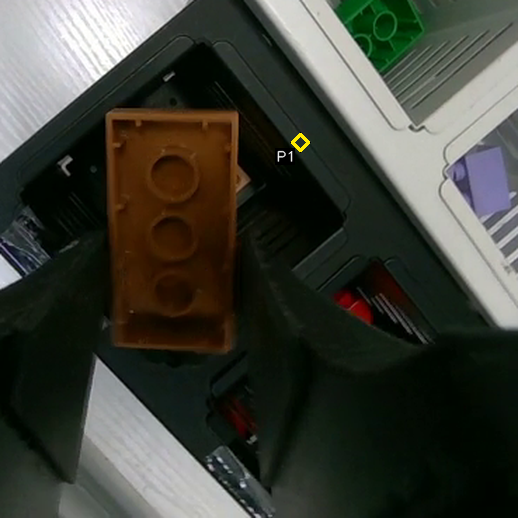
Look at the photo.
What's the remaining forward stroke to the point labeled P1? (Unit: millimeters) About 40 mm along the axis.
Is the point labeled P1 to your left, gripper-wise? no
